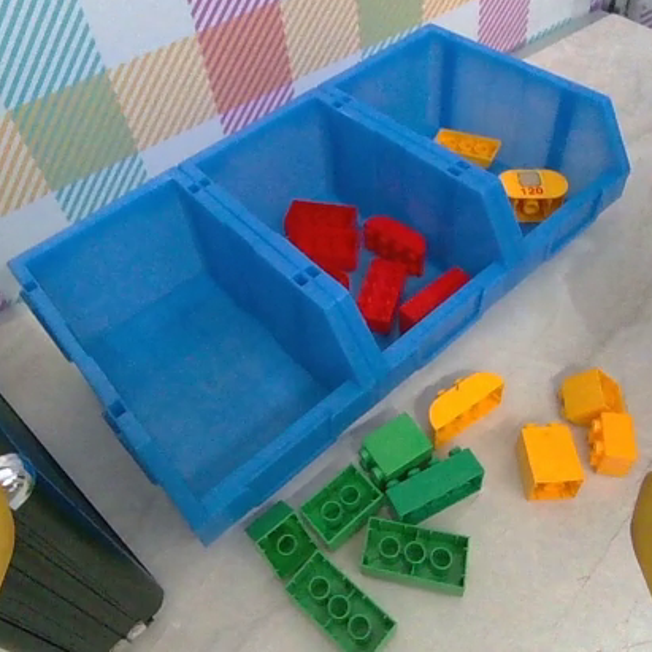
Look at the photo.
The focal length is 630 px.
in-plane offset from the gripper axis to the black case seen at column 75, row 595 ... 4.6 in to the left / 7.9 in down.
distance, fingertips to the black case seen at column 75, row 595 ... 10.5 in.
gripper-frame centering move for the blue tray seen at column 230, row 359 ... 2.7 in to the left / 8.6 in down.
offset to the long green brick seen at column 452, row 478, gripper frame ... 3.5 in to the right / 8.8 in down / 9.2 in forward.
